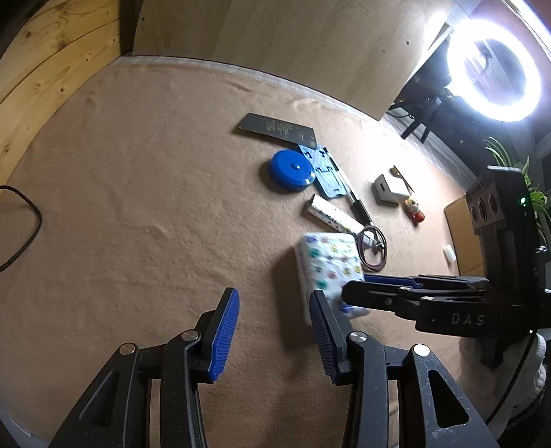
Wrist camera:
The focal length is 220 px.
Operator: Given the spot at <99, 286> and the spot at <249, 150>, return the one closer to the camera.
Robot: The spot at <99, 286> sits closer.
Operator: Which is nearest the camera out of the spot at <246, 118> and the spot at <261, 84>?
Robot: Closer: the spot at <246, 118>
Operator: I want to know how far the spot at <206, 369> is from the spot at <243, 111>. In cm, please.
Robot: Best guess: 28.2 cm.
Operator: For this image, determine the depth of the spot at <206, 369>. In cm, please.
Robot: Depth: 6.2 cm.
Operator: How far is the spot at <99, 286> located from the spot at <386, 287>, in cm?
Robot: ~21.0 cm
